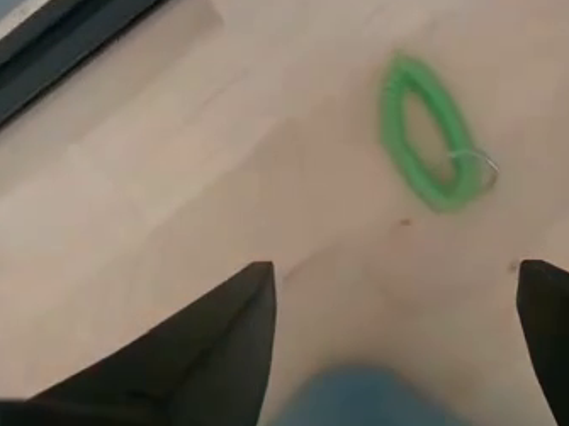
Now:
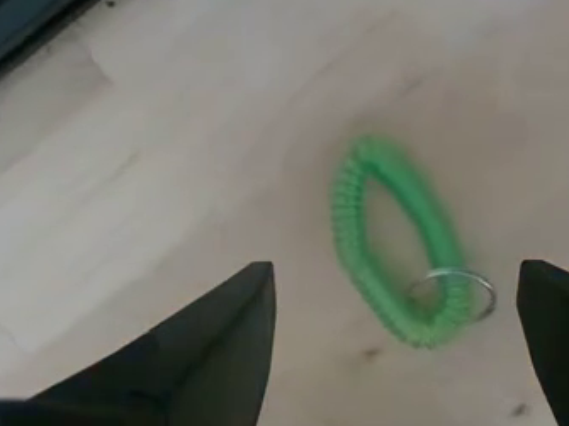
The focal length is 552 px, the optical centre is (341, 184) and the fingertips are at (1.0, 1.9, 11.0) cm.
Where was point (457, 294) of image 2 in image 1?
[469, 171]
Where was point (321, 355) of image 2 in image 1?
[368, 225]
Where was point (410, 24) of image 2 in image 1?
out of view
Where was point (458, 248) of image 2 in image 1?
[470, 135]
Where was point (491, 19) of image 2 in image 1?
out of view
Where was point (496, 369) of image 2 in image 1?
[498, 230]
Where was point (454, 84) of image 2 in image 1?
[462, 24]
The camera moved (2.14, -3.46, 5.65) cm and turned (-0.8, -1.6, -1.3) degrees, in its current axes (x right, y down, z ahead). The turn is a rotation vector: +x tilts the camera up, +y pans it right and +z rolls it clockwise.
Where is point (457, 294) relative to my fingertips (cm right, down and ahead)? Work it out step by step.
Match in image 1: (469, 171)
Lens distortion: small
Corrected for the turn = (469, 171) rotated by (0.8, 1.6, 1.3) degrees = (486, 166)
Shift in y = 166 − 294 = -128 px
Pixels from centre = 166 − 184 = -18 px
Depth = (focal length × move down − pixels from centre × move ahead) ÷ shift = (552 × (-3.46) − (-18) × 5.65) ÷ (-128) = (-1909.92 − (-101.7)) ÷ (-128) = -1808.22 ÷ (-128) = 14.1 cm
Right of the camera = (x − centre x) × depth ÷ focal length = (457 − 341) × 14.1 ÷ 552 = 3.0 cm
Down from the camera = (y − centre y) × depth ÷ focal length = (294 − 184) × 14.1 ÷ 552 = 2.8 cm
Offset = (right, down, depth) − fingertips = (3.0, 2.8, 14.1) − (1.0, 1.9, 11.0) = (2.0, 0.9, 3.1) cm
Is that point where the fingertips would close? no
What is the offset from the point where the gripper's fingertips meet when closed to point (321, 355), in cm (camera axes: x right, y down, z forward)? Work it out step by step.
Match in image 1: (368, 225)
Lens distortion: small
Corrected for the turn = (368, 225) rotated by (0.8, 1.6, 1.3) degrees = (383, 218)
Shift in y = 218 − 355 = -137 px
Pixels from centre = 218 − 184 = 34 px
Depth = (focal length × move down − pixels from centre × move ahead) ÷ shift = (552 × (-3.46) − 34 × 5.65) ÷ (-137) = (-1909.92 − 192.1) ÷ (-137) = -2102.02 ÷ (-137) = 15.3 cm
Right of the camera = (x − centre x) × depth ÷ focal length = (321 − 341) × 15.3 ÷ 552 = -0.6 cm
Down from the camera = (y − centre y) × depth ÷ focal length = (355 − 184) × 15.3 ÷ 552 = 4.7 cm
Offset = (right, down, depth) − fingertips = (-0.6, 4.7, 15.3) − (1.0, 1.9, 11.0) = (-1.6, 2.8, 4.3) cm
Is that point where the fingertips would close? no
